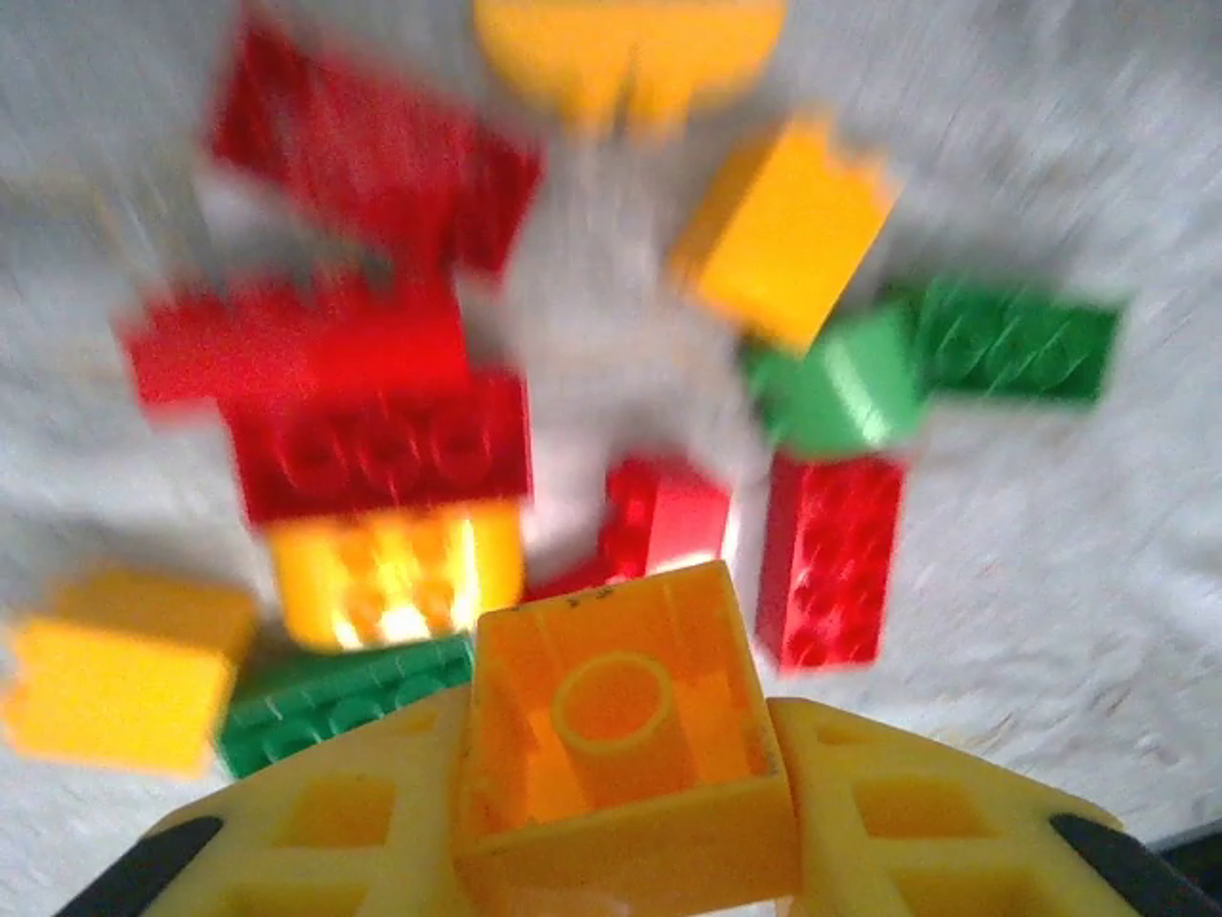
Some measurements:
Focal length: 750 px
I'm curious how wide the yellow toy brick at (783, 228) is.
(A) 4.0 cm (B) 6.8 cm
A

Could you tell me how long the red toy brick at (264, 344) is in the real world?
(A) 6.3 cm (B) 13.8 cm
A

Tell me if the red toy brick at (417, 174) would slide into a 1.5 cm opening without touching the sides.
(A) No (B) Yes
A

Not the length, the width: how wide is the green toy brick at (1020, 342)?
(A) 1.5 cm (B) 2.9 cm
B

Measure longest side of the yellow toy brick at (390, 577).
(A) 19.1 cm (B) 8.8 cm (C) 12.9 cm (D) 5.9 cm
D

